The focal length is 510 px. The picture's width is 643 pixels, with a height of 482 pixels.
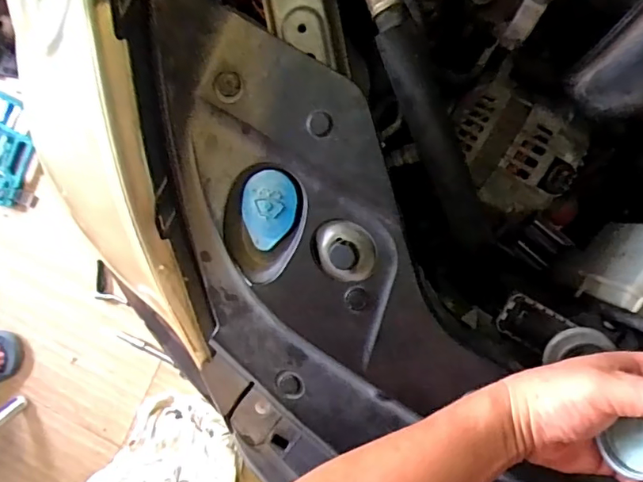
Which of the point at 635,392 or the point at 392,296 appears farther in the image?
the point at 392,296

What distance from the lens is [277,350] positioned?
0.442 m

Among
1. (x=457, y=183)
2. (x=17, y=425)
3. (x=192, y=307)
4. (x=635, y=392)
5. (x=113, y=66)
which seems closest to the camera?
(x=635, y=392)

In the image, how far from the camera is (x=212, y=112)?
1.306 feet

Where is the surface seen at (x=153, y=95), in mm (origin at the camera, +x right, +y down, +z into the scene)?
(-128, -110, 387)

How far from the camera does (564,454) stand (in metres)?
0.339

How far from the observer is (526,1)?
397mm

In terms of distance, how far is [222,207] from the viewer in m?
0.410

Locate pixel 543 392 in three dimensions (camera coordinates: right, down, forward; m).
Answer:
(0.142, 0.097, 0.325)

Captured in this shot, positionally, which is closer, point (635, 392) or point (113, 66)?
point (635, 392)

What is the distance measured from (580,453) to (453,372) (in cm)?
9.7

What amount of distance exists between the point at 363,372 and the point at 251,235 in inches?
5.59

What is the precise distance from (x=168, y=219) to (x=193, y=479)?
974mm

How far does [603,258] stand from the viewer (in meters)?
0.507

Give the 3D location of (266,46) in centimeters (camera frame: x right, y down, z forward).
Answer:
(-4.1, -14.4, 37.9)

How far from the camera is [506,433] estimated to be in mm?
332

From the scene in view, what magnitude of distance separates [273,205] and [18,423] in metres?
1.362

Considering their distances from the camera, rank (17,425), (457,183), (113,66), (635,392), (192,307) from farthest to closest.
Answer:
(17,425)
(192,307)
(457,183)
(113,66)
(635,392)

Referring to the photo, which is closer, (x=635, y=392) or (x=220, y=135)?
(x=635, y=392)

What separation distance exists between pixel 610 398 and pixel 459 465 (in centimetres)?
9.9

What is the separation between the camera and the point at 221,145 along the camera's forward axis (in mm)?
400

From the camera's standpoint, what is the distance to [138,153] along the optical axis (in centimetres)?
39.8

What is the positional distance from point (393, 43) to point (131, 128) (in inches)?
8.13
